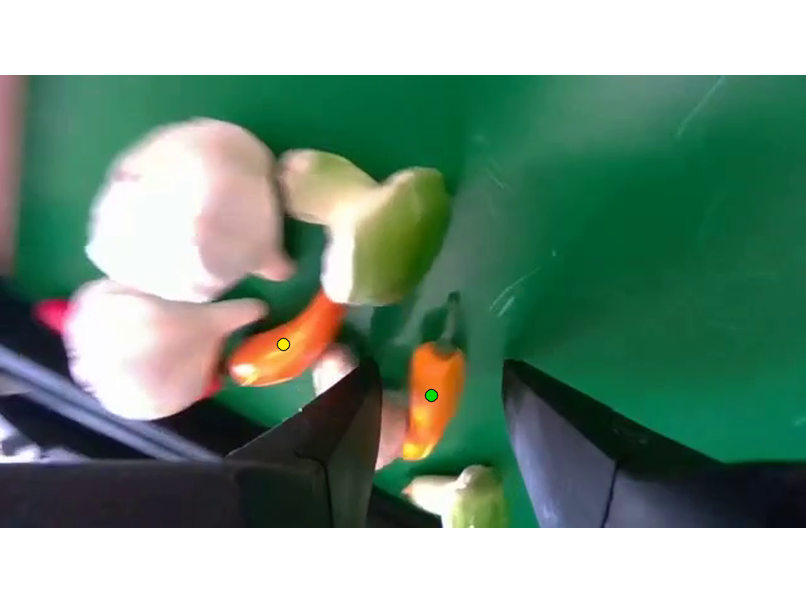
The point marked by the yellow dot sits 43 mm from the gripper's fingertips.
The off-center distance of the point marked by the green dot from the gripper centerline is 4 mm left.
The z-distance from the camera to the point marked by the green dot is 105 mm.
